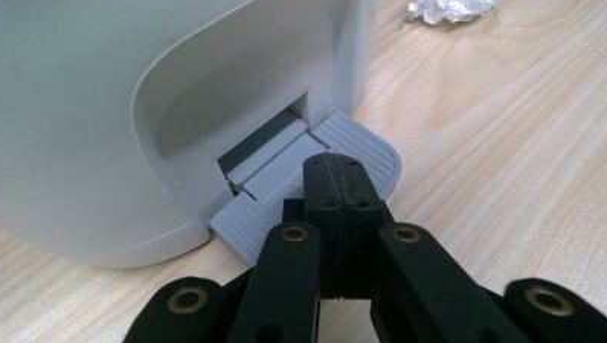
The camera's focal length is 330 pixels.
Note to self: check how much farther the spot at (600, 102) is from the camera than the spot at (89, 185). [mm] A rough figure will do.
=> 71
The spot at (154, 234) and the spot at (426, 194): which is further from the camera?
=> spot at (426, 194)
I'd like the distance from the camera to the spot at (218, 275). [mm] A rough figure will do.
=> 116
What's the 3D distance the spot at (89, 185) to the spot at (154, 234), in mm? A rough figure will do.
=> 30
